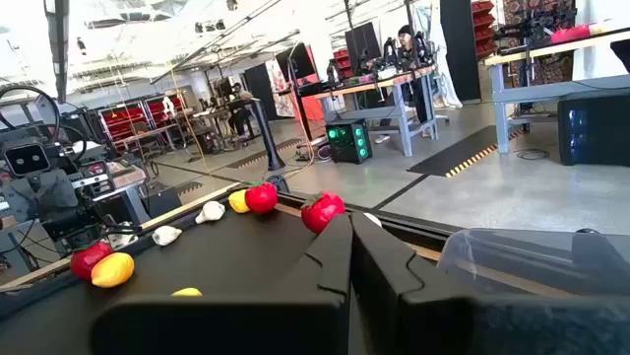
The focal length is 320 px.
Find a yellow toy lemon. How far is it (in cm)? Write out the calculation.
Position in the image: (112, 270)
Edges: (112, 253), (112, 286)
Span in the image = 286 − 253 = 33 px
Actual span ≈ 5.6 cm
Depth = focal length × actual span / span in the image = 320 × 5.6 / 33 = 54.3 cm
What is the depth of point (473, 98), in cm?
456.5
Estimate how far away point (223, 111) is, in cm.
546.5
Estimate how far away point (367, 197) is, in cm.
271.6
